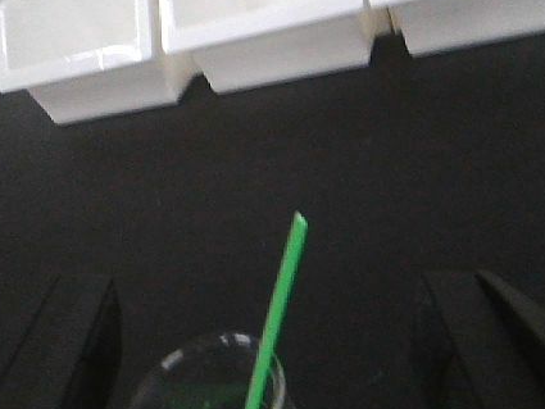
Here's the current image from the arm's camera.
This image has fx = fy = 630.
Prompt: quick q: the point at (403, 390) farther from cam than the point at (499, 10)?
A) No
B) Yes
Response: A

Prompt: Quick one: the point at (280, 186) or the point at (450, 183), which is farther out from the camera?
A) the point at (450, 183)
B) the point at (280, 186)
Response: B

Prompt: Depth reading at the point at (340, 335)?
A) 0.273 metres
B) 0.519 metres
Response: A

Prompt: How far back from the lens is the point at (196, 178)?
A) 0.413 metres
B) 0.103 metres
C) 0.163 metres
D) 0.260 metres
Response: A

